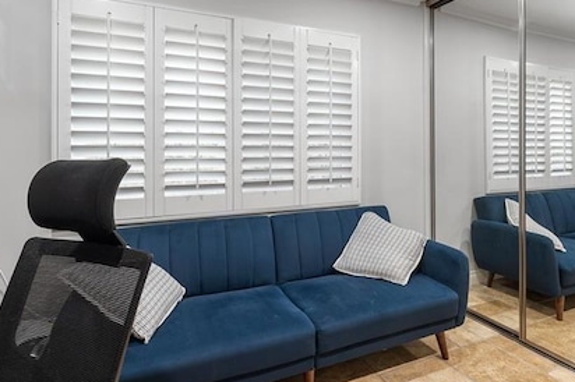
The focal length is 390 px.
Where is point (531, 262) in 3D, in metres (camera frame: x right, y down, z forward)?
(1.71, 0.50, 2.59)

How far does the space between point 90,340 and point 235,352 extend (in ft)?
3.10

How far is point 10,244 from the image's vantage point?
7.85 feet

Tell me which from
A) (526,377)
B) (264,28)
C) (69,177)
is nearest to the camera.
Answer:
(69,177)

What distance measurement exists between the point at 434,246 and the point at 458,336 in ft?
2.28

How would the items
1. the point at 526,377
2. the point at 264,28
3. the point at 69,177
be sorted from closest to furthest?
the point at 69,177
the point at 526,377
the point at 264,28

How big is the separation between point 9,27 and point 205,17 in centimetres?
104

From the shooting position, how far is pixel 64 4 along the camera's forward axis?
7.44 ft

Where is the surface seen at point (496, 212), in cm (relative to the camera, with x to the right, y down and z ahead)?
(167, 17, 294)

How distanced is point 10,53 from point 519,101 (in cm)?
312

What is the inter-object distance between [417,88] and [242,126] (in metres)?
1.61

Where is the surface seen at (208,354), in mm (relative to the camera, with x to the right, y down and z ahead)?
(-328, 705, 1839)

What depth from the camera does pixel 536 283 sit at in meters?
2.59

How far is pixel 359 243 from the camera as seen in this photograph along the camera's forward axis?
2704mm

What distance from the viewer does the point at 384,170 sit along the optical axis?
3.18 m

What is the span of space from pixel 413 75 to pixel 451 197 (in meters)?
1.12

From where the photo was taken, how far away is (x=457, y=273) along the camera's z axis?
2.33 m

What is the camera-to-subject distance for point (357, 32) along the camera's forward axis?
2966mm

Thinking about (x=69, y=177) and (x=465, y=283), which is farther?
(x=465, y=283)

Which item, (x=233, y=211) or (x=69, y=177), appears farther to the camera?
(x=233, y=211)

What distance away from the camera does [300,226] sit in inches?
107

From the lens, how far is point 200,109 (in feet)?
8.37

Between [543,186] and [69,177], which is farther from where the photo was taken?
[543,186]
